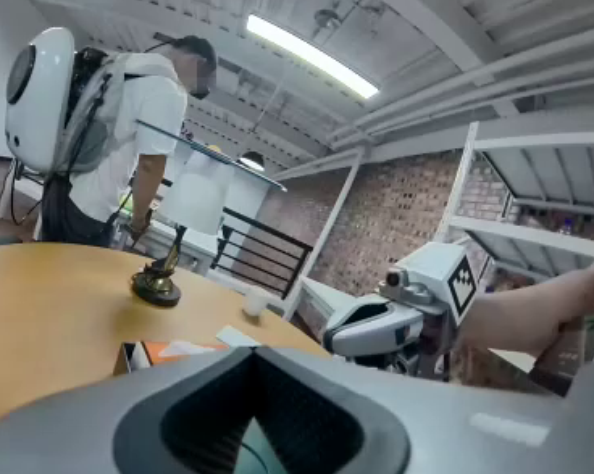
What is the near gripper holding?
Nothing that can be seen

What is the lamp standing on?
A light wooden table

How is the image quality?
The image is somewhat soft, with strong wide-angle distortion and a tilted view.

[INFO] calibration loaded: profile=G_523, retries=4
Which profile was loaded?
G_523

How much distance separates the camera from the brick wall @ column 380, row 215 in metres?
2.90 m.

